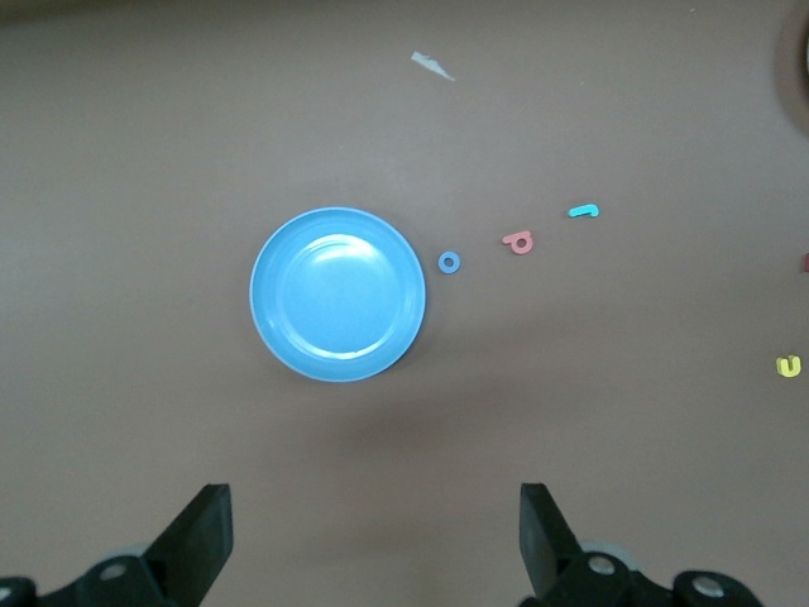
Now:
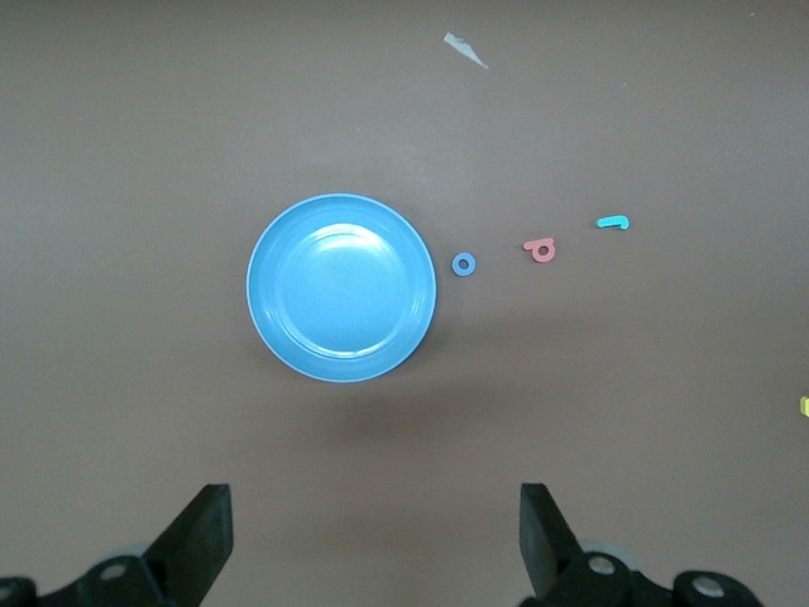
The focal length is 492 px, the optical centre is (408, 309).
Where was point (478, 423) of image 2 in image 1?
[476, 409]
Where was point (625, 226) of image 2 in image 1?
[595, 214]
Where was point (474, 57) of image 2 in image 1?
[441, 72]
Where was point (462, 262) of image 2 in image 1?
[447, 260]
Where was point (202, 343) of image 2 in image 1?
[214, 356]
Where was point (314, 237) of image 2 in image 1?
[309, 249]
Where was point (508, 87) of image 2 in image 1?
[475, 96]
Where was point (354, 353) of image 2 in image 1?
[354, 354]
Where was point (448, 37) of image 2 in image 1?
[415, 55]
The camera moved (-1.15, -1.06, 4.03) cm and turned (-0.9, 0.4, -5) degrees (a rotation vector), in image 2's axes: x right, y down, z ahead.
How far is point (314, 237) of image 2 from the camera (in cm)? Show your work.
Same point in image 1: (309, 249)
Lens distortion: small
Corrected for the turn = (309, 249) rotated by (0.9, -0.4, 5) degrees = (311, 232)
Shift in y = 232 - 237 = -5 px, too small to triangulate
Depth by eye ≈ 52.0 cm
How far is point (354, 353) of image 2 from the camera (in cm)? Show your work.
Same point in image 1: (354, 354)
Lens distortion: small
Corrected for the turn = (354, 354) rotated by (0.9, -0.4, 5) degrees = (347, 341)
Shift in y = 341 - 353 = -12 px
Pixels from centre = 341 - 309 = 32 px
Depth = (focal length · move down - pixels from centre · move ahead) / shift = (492 · (-1.06) - 32 · 4.03) / (-12) = (-521.52 - 128.96) / (-12) = -650.48 / (-12) = 54.2 cm
